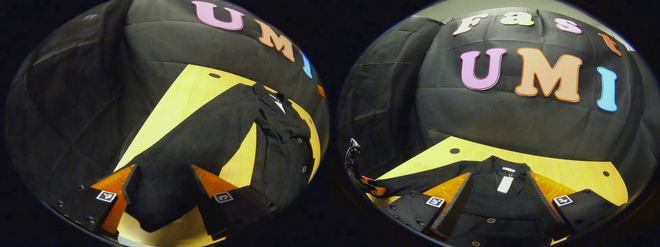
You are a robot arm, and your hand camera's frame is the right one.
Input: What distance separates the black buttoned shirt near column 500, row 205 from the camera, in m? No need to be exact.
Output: 0.24
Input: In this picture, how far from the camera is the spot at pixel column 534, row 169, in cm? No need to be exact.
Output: 43
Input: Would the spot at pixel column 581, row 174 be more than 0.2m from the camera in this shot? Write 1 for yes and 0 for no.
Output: 1
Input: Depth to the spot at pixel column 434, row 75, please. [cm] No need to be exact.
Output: 66
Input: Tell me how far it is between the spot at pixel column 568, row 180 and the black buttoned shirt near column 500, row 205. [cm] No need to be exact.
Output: 32
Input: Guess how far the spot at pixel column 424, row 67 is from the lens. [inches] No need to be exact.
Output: 27
